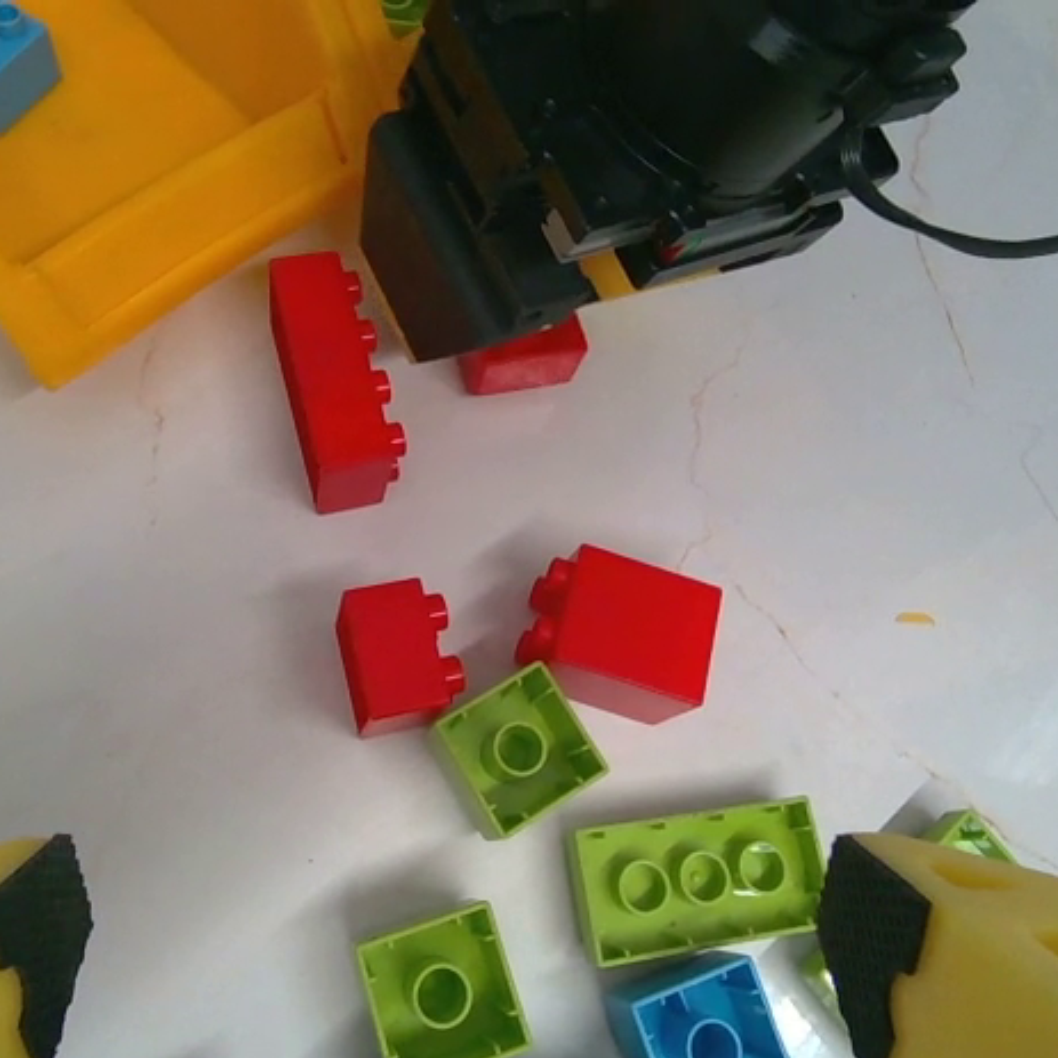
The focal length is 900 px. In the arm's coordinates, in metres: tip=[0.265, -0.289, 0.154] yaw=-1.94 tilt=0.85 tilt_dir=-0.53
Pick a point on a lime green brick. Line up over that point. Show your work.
Lime green brick: pixel (439, 983)
Where the gripper would land: (353, 901)
Error right in the image ≈ 0.019 m
Error up in the image ≈ -0.017 m
Image right, in the arm's axes = (cos(yaw), sin(yaw)) = (cos(-1.94), sin(-1.94)) = (-0.361, -0.933)
Image up, in the arm's axes = (-sin(yaw), cos(yaw)) = (0.933, -0.361)
Move = error right × image right + error up × image up = 0.019 × (-0.361, -0.933) + (-0.017) × (0.933, -0.361) = (-0.023, -0.012) m
New position = tip + move = (0.265, -0.289) + (-0.023, -0.012) = (0.242, -0.301) m
Length of the move = √((-0.023)² + (-0.012)²) = 0.026 m
Lined up already (within 0.02 m)? 0.026 ≥ 0.02, so no
